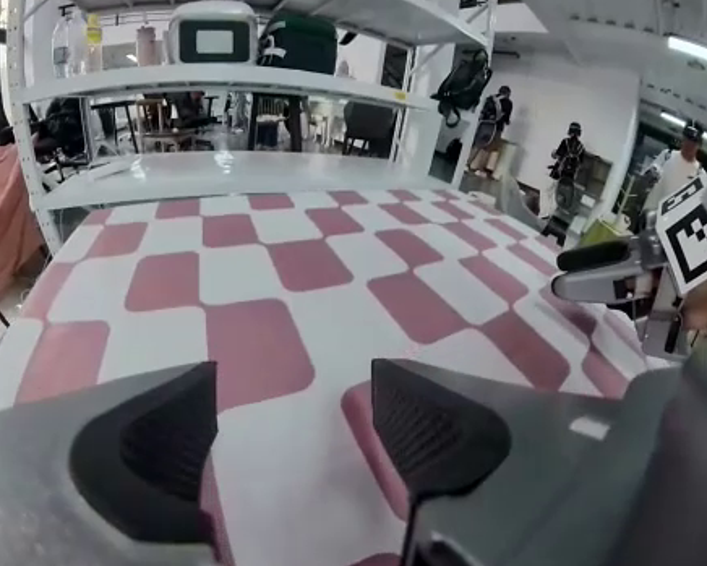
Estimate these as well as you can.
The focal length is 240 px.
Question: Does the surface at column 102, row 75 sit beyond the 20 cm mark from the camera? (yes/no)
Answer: yes

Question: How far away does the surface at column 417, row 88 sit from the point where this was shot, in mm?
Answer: About 1412 mm from the camera.

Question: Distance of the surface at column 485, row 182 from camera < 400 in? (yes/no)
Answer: yes

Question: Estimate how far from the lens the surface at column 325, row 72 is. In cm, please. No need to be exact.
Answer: 73 cm, roughly.

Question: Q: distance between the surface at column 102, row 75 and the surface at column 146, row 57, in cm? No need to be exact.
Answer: About 48 cm.

